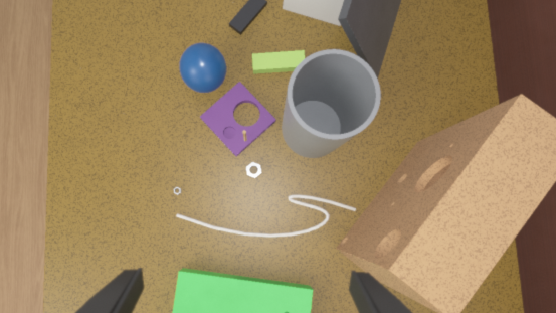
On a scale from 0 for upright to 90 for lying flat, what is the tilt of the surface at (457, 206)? 90°.
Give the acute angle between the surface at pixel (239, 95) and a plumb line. 89°.
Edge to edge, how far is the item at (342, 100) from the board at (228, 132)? 0.9 centimeters.
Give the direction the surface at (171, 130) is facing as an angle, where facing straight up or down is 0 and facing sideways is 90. 0°.
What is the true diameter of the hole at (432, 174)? 4.8 centimeters.
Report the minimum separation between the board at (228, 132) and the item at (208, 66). 1.3 centimeters.
